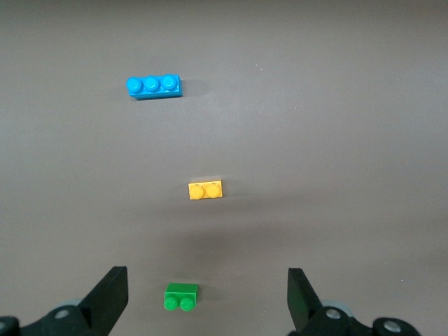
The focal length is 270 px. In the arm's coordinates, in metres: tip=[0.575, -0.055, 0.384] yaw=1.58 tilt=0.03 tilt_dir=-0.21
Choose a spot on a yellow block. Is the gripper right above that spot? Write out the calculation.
Yellow block: at (206, 190)
Where the gripper would land: (222, 179)
Offset right in the image ≈ -0.031 m
Offset up in the image ≈ -0.014 m
Image right, in the arm's axes = (cos(yaw), sin(yaw)) = (cos(1.58), sin(1.58)) = (-0.009, 1.000)
Image up, in the arm's axes = (-sin(yaw), cos(yaw)) = (-1.000, -0.009)
Move = offset right * image right + offset up * image up = -0.031 * (-0.009, 1.000) + (-0.014) * (-1.000, -0.009) = (0.014, -0.031) m
New position = tip + move = (0.575, -0.055) + (0.014, -0.031) = (0.589, -0.086) m
Distance to move = sqrt(0.014^2 + (-0.031)^2) = 0.034 m
Lined up (within 0.02 m)? 0.034 >= 0.02, so no
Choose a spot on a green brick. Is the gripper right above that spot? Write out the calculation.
Green brick: at (181, 297)
Where the gripper would land: (222, 179)
Offset right in the image ≈ -0.086 m
Offset up in the image ≈ -0.228 m
Image right, in the arm's axes = (cos(yaw), sin(yaw)) = (cos(1.58), sin(1.58)) = (-0.009, 1.000)
Image up, in the arm's axes = (-sin(yaw), cos(yaw)) = (-1.000, -0.009)
Move = offset right * image right + offset up * image up = -0.086 * (-0.009, 1.000) + (-0.228) * (-1.000, -0.009) = (0.229, -0.084) m
New position = tip + move = (0.575, -0.055) + (0.229, -0.084) = (0.804, -0.139) m
Distance to move = sqrt(0.229^2 + (-0.084)^2) = 0.244 m
Lined up (within 0.02 m)? 0.244 >= 0.02, so no
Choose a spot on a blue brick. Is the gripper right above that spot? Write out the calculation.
Blue brick: at (153, 86)
Where the gripper would land: (222, 179)
Offset right in the image ≈ -0.119 m
Offset up in the image ≈ 0.178 m
Image right, in the arm's axes = (cos(yaw), sin(yaw)) = (cos(1.58), sin(1.58)) = (-0.009, 1.000)
Image up, in the arm's axes = (-sin(yaw), cos(yaw)) = (-1.000, -0.009)
Move = offset right * image right + offset up * image up = -0.119 * (-0.009, 1.000) + 0.178 * (-1.000, -0.009) = (-0.177, -0.121) m
New position = tip + move = (0.575, -0.055) + (-0.177, -0.121) = (0.398, -0.176) m
Distance to move = sqrt((-0.177)^2 + (-0.121)^2) = 0.214 m
Lined up (within 0.02 m)? 0.214 >= 0.02, so no
